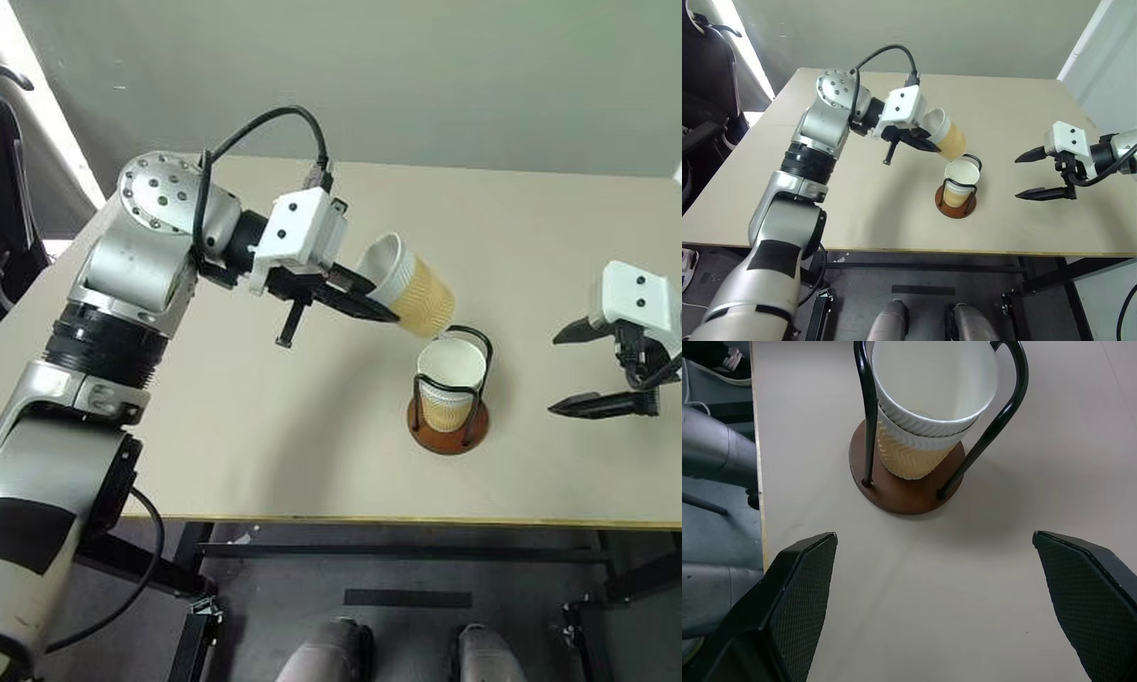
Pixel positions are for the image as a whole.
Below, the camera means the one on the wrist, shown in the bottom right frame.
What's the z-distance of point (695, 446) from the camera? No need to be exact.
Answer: Point (695, 446) sits about 40 centimeters away.
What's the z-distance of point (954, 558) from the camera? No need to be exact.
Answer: Point (954, 558) sits about 25 centimeters away.
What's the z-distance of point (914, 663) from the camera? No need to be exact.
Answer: Point (914, 663) sits about 22 centimeters away.
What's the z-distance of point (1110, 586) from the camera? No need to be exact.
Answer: Point (1110, 586) sits about 6 centimeters away.
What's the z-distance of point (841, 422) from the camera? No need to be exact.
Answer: Point (841, 422) sits about 26 centimeters away.
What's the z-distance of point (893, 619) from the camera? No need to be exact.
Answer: Point (893, 619) sits about 23 centimeters away.
